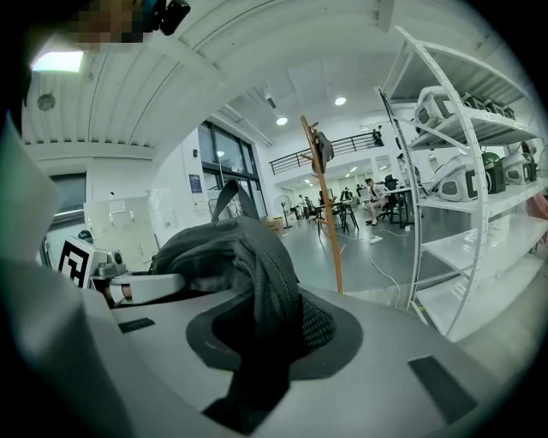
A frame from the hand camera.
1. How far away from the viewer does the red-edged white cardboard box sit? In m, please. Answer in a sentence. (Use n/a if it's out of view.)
n/a
2. Is the surface at (287,157) located more distant from the camera compared to the coat rack? Yes or no? (Use n/a if it's out of view.)
yes
3. I'd like to know which is nearer the camera: the surface at (369,283) or the surface at (290,190). Answer in a sentence.
Of the surface at (290,190) and the surface at (369,283), the one nearer the lens is the surface at (369,283).
